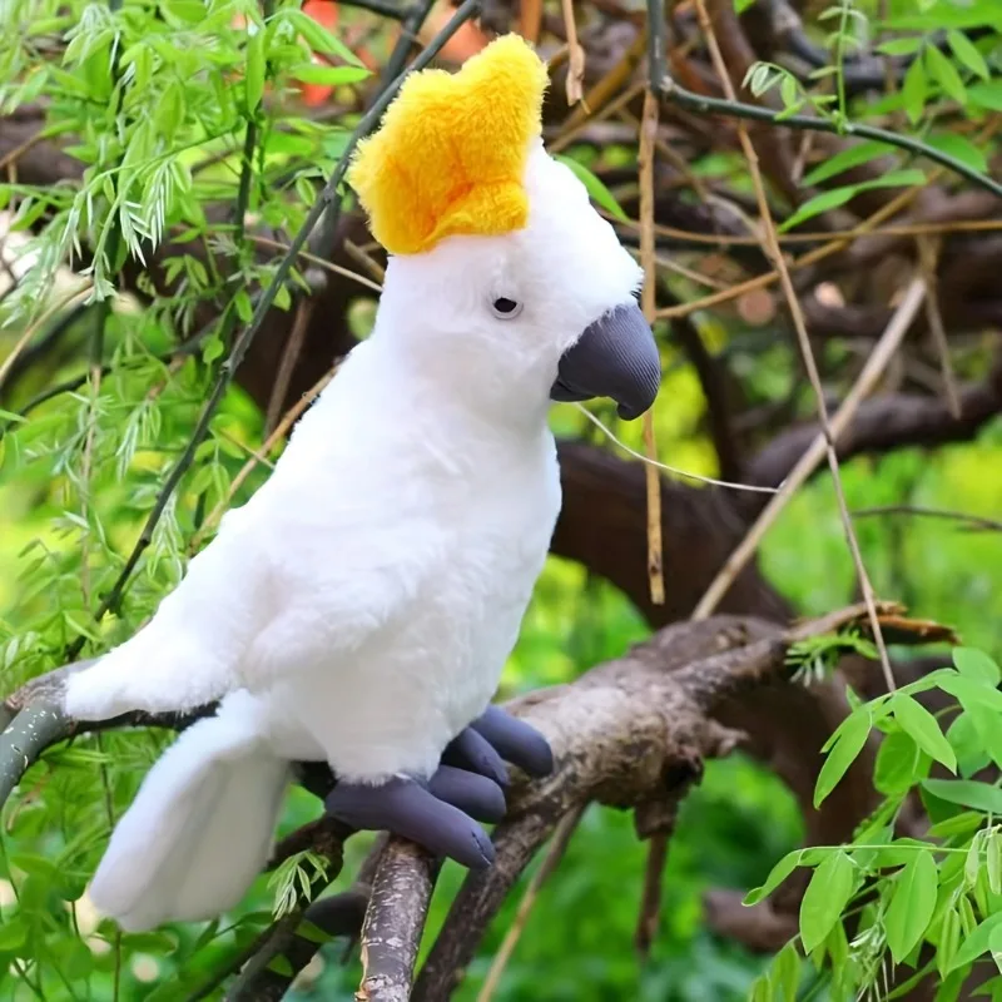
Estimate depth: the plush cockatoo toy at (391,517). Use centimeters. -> Estimated at 55.7 centimeters.
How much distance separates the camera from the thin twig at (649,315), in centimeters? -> Its depth is about 66.6 centimeters.
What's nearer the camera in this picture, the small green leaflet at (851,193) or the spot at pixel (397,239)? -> I'd say the spot at pixel (397,239).
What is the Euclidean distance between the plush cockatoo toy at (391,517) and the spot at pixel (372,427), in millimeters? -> 29 millimeters or so.
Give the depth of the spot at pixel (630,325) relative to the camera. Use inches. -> The depth is 21.8 inches.
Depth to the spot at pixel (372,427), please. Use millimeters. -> 562 millimeters.
